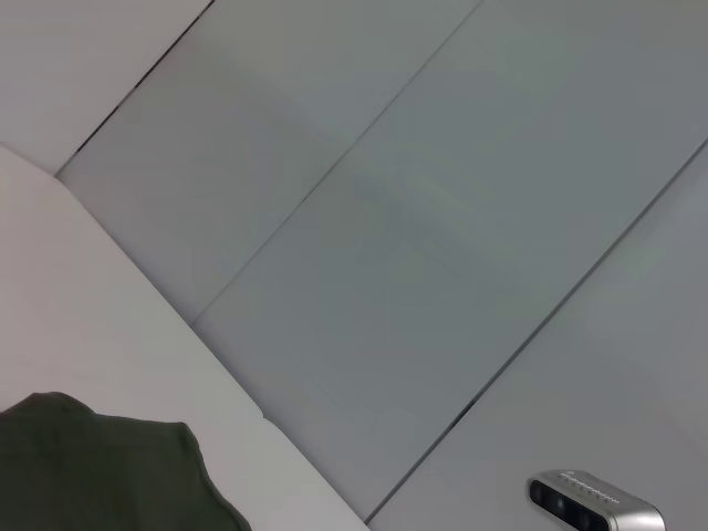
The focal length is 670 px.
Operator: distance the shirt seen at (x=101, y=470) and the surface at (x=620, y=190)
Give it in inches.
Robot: They're about 29 inches apart.
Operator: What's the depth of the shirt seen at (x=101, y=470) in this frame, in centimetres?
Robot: That's 36 centimetres.
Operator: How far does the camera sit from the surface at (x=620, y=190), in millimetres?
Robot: About 879 millimetres from the camera.
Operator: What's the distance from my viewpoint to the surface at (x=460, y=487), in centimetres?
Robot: 84 centimetres from the camera.
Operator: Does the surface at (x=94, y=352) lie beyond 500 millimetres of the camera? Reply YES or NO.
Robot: YES
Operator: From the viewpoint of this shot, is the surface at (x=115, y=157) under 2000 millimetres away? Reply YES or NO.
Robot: YES
